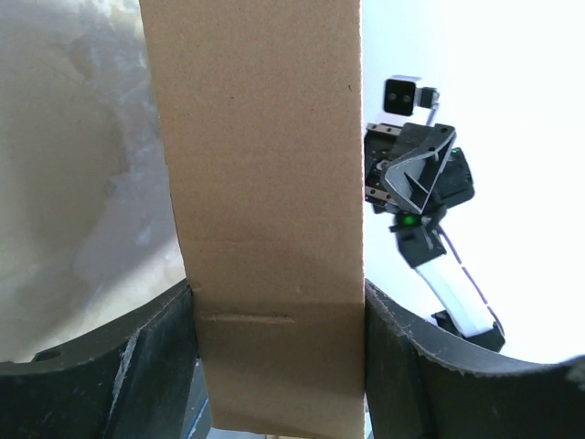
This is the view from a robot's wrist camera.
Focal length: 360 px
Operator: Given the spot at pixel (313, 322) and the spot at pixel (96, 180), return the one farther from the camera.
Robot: spot at pixel (96, 180)
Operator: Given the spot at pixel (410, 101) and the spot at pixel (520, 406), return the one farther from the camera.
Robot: spot at pixel (410, 101)
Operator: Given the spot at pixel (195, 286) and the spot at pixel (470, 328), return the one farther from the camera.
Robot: spot at pixel (470, 328)
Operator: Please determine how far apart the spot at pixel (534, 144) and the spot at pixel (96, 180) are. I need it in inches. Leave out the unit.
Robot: 34.0
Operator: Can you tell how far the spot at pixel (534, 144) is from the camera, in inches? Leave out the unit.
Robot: 30.6
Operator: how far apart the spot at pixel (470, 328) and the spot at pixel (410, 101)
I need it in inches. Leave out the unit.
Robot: 15.0
